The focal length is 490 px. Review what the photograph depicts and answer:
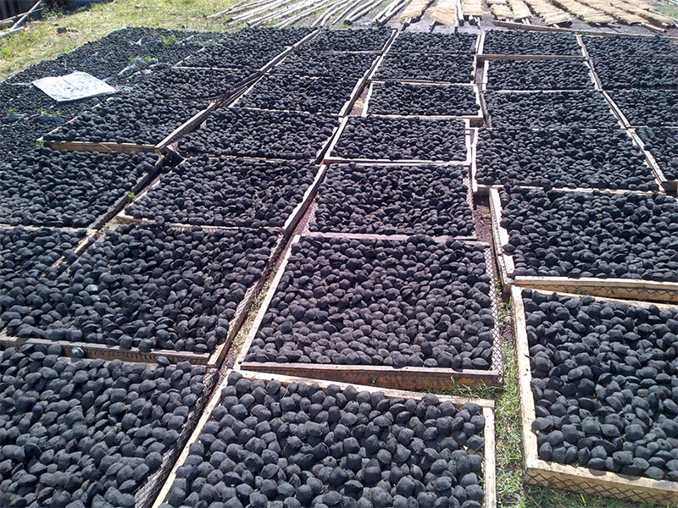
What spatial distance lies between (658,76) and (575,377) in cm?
742

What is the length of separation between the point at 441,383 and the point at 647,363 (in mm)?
1381

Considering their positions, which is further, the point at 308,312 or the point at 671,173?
the point at 671,173

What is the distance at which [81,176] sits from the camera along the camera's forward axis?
19.2 ft

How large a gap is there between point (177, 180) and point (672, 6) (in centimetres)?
1577

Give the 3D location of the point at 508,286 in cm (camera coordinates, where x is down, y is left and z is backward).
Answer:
(27, -142, -407)

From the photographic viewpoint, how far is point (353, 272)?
4.23 m

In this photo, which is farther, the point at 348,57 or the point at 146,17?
the point at 146,17

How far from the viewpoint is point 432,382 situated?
331 cm

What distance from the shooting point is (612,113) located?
6.94 meters

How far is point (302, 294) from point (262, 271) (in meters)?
0.50

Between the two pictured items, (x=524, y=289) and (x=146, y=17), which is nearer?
(x=524, y=289)

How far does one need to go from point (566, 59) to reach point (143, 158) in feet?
26.1

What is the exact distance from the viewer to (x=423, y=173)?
5645 mm

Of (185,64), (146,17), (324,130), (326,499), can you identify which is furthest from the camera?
(146,17)

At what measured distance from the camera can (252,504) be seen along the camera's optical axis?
2592mm

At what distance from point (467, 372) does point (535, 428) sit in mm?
537

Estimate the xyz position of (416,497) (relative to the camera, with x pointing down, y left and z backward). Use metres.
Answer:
(1.33, -0.42, -2.66)

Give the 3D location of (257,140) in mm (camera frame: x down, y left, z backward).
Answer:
(-1524, 1102, -6578)

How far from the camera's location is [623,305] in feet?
12.1

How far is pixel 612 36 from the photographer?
10883 mm

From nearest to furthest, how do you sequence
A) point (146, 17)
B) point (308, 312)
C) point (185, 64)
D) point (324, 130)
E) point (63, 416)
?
point (63, 416) → point (308, 312) → point (324, 130) → point (185, 64) → point (146, 17)

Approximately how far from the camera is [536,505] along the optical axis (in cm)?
274
